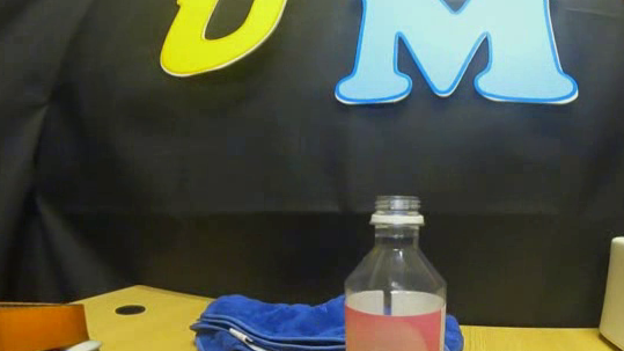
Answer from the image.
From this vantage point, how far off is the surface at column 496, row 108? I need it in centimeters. 46.6 cm
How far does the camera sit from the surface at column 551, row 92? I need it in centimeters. 43.6 cm
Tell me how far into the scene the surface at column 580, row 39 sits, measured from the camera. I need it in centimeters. 42.8 cm
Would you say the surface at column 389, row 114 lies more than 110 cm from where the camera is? no
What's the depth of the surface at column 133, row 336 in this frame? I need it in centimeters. 44.5 cm
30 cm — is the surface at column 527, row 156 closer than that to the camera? no
